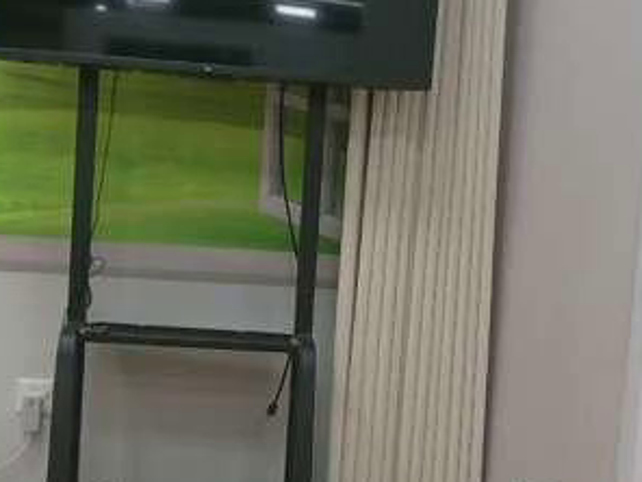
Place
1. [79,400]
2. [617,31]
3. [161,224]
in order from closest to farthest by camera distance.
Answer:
[617,31], [79,400], [161,224]

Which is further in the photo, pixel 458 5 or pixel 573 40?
pixel 458 5

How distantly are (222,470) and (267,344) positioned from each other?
0.445 m

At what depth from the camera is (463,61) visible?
2.009 meters

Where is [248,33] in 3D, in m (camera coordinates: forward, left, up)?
(1.827, 0.156, 0.434)

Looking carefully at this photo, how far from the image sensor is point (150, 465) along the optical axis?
6.684 ft

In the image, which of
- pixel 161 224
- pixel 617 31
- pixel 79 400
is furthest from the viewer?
pixel 161 224

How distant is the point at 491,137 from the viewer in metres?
2.018

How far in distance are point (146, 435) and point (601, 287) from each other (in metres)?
1.114

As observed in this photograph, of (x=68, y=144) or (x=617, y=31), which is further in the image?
(x=68, y=144)

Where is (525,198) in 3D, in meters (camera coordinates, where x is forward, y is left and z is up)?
(1.936, -0.455, 0.090)

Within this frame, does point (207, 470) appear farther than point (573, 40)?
Yes

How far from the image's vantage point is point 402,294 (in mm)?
1990

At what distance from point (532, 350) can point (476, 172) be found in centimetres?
43.7

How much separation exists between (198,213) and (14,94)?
50.9 centimetres

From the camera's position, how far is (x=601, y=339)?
1.575 m

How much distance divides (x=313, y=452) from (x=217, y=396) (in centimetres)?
27.2

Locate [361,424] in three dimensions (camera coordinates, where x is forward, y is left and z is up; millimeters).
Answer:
(1975, -93, -433)

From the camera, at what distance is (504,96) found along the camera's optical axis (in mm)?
2070

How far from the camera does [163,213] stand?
6.679 feet

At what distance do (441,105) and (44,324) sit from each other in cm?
106.5

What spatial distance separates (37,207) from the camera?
1985mm

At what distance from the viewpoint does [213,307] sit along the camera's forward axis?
206.0 centimetres
